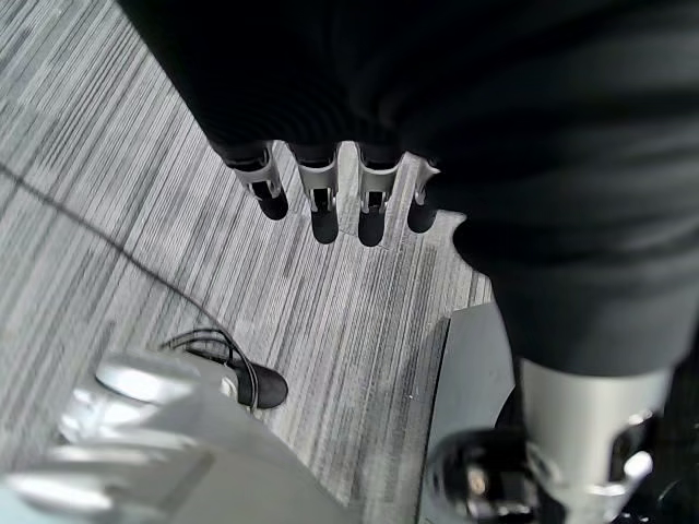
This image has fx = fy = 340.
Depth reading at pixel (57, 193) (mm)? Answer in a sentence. I'd estimate 492mm.
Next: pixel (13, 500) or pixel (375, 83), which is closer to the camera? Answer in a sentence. Pixel (375, 83) sits closer.
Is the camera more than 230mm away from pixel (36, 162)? Yes.
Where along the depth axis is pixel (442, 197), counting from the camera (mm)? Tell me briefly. Roughly 66mm.
